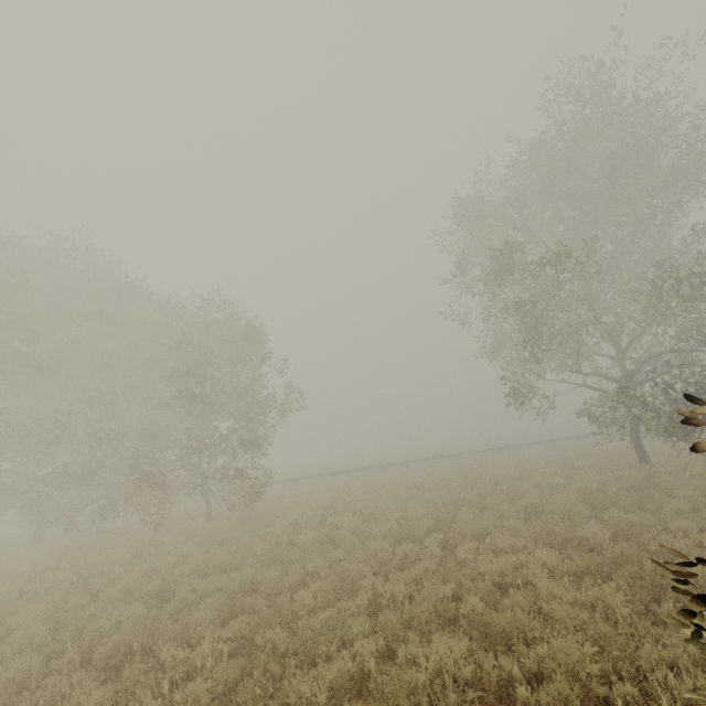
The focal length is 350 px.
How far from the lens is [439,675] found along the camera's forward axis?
4801 millimetres

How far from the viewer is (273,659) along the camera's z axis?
564 centimetres

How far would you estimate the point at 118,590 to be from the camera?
9.29 meters

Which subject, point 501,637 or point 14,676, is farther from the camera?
point 14,676

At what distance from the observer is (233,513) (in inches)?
742

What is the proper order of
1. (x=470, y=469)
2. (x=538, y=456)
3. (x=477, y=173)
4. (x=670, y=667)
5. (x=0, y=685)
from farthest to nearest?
(x=538, y=456) > (x=470, y=469) > (x=477, y=173) > (x=0, y=685) > (x=670, y=667)

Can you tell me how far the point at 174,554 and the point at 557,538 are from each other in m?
11.8

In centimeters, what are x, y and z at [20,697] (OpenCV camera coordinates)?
(-473, 490, 502)

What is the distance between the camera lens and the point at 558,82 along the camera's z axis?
14742 millimetres

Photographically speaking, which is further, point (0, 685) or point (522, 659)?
point (0, 685)

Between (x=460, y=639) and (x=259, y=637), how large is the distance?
3174mm

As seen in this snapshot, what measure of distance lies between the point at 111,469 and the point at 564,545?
19.4 m

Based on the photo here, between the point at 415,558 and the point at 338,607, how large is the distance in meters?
2.79

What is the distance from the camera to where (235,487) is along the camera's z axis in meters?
16.3

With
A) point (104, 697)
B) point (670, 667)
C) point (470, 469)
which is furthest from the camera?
point (470, 469)

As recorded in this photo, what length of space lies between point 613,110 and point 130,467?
2444 cm

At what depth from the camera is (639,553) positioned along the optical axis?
6668mm

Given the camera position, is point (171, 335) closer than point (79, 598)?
No

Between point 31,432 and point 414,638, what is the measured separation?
1879 centimetres

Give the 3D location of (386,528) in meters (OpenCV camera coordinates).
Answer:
(1.11, 5.80, 11.64)

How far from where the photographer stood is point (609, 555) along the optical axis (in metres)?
7.02

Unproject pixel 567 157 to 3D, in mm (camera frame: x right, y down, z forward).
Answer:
(9725, -8875, 16000)
